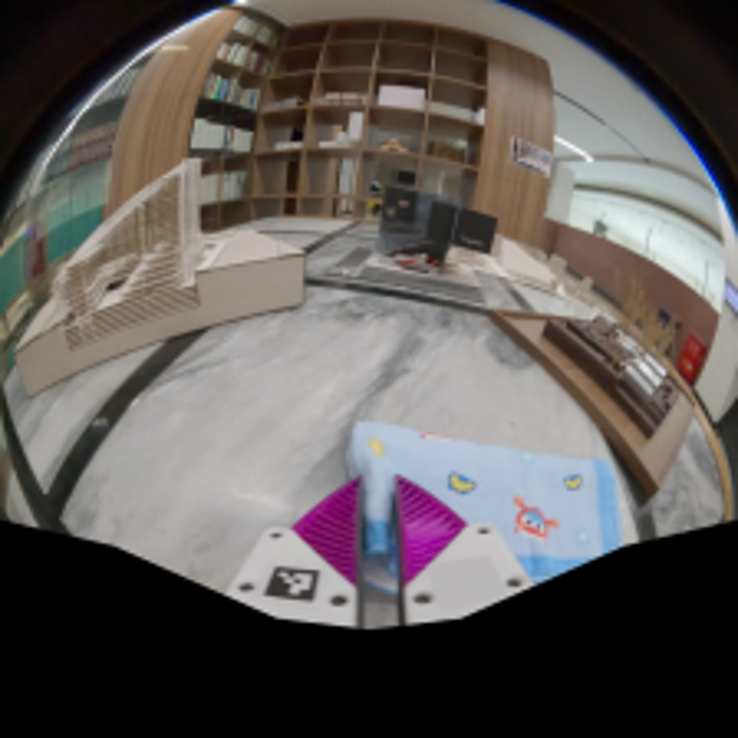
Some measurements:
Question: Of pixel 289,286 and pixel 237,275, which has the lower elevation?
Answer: Pixel 289,286

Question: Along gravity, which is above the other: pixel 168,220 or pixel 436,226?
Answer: Pixel 168,220

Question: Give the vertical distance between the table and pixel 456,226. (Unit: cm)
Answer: 14.2 centimeters

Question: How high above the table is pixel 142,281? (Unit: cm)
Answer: 9.3 centimeters

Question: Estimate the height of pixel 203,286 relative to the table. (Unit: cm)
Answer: 6.2 centimeters

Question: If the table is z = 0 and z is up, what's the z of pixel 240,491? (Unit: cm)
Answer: 0.0 centimeters

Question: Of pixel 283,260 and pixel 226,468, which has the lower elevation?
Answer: Pixel 226,468

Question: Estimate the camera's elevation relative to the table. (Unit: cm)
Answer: 18.8 centimeters

